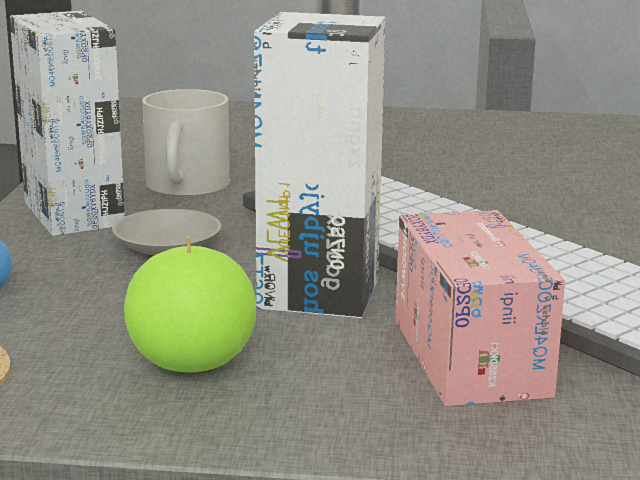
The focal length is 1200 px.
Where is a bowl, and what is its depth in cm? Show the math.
Position in the image: (165, 229)
Edge pixels: (117, 237), (220, 223)
Size in the image = √((220 − 117)² + (237 − 223)²) = 104 px
True size ≈ 8.4 cm
Distance from the camera = focal length × true size ÷ size in the image = 1200 × 8.4 ÷ 104 = 96.9 cm
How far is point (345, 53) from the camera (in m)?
0.76
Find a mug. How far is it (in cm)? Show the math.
Position in the image: (186, 141)
Edge pixels: (144, 142), (228, 141)
Size in the image = √((228 − 144)² + (142 − 141)²) = 84 px
True size ≈ 7.5 cm
Distance from the camera = focal length × true size ÷ size in the image = 1200 × 7.5 ÷ 84 = 107.1 cm
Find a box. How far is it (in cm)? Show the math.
Position in the image: (318, 161)
Edge pixels: (311, 313), (320, 14)
Size in the image = √((320 − 311)² + (313 − 14)²) = 299 px
True size ≈ 20.5 cm
Distance from the camera = focal length × true size ÷ size in the image = 1200 × 20.5 ÷ 299 = 82.3 cm
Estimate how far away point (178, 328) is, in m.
0.71
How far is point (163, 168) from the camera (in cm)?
106.7
